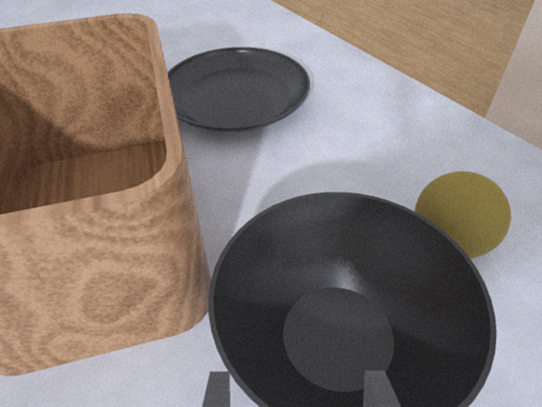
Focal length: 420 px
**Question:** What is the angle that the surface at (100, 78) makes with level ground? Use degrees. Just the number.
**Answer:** 90

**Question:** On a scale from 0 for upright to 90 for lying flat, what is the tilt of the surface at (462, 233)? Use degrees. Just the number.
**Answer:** 24

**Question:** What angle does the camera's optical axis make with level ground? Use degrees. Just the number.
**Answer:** 47

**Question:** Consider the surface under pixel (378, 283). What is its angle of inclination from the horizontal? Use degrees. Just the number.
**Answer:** 48

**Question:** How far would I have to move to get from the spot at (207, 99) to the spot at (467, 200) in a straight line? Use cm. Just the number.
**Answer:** 30.9

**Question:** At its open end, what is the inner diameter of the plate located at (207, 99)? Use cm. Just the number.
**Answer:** 16.6

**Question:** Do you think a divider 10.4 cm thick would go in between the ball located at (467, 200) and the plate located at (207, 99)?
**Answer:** Yes.

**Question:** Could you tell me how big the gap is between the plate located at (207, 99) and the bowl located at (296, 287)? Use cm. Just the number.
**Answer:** 14.8

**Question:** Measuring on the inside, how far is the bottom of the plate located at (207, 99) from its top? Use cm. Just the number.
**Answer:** 1.7

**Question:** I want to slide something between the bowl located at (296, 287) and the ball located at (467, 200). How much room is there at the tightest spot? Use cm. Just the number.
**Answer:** 2.1

